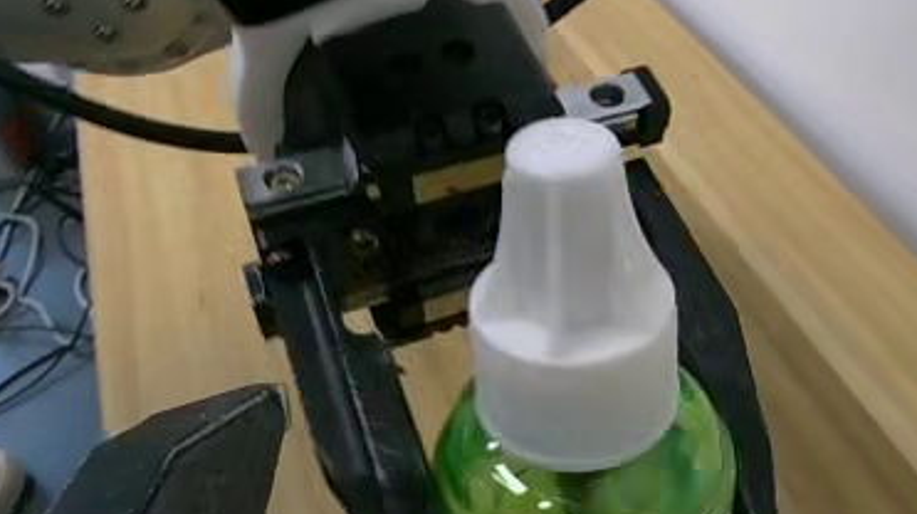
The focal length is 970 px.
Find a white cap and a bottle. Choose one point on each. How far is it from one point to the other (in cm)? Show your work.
White cap: at (572, 305), depth ≈ 10.3 cm
Bottle: at (582, 460), depth ≈ 11.4 cm
Offset in the image plane ≈ 1.8 cm
Depth offset = 11.4 − 10.3 = 1.1 cm
Straight-line distance = √(offset in the image plane² + depth offset²) = √(1.8² + 1.1²) = 2.1 cm
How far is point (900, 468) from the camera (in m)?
0.29
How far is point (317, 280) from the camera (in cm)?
15.7
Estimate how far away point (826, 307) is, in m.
0.33
